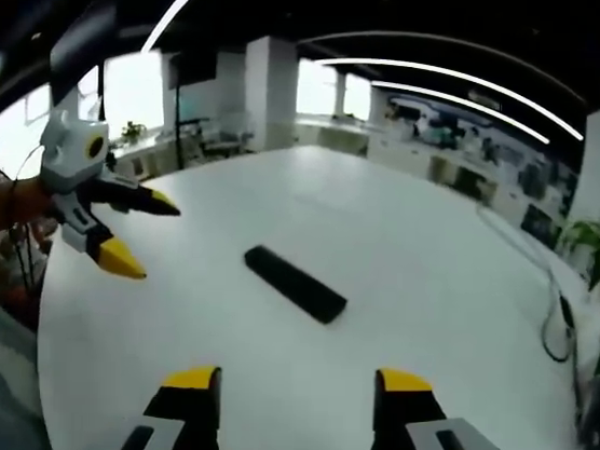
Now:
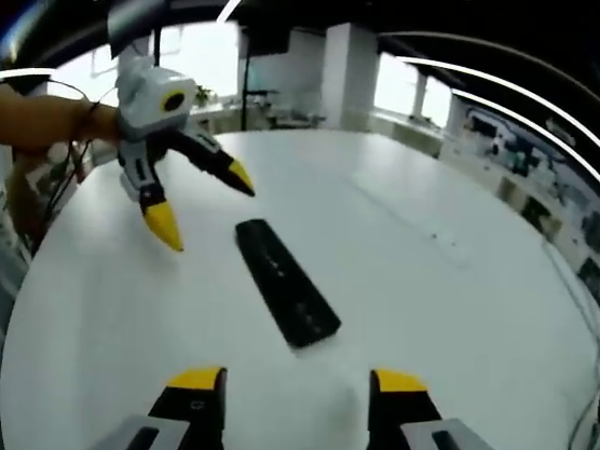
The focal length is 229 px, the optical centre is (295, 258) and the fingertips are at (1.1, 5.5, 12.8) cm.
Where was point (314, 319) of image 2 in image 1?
[325, 302]
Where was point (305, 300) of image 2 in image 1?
[312, 289]
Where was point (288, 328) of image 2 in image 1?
[312, 311]
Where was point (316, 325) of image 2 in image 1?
[326, 307]
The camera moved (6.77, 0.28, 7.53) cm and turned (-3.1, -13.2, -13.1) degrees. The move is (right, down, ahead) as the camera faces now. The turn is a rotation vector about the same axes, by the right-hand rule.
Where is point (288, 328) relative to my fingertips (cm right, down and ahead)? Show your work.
In image 1: (312, 311)
Lens distortion: small
With the camera's turn undone = (312, 311) rotated by (3.1, 13.2, 13.1) degrees = (354, 309)
Disparity in x = 354 − 288 = 66 px
Pixels from centre = 354 − 295 = 59 px
Depth = (focal length × move right − pixels from centre × move ahead) ÷ disparity = (229 × 6.77 − 59 × 7.53) ÷ 66 = (1550.33 − 444.27) ÷ 66 = 1106.06 ÷ 66 = 16.8 cm
Right of the camera ≈ -0.5 cm
Down from the camera ≈ 5.3 cm
From the fingertips = (right, down, depth) − fingertips = (-0.5, 5.3, 16.8) − (1.1, 5.5, 12.8) = (-1.6, -0.2, 4.0) cm
Between the fingers? no
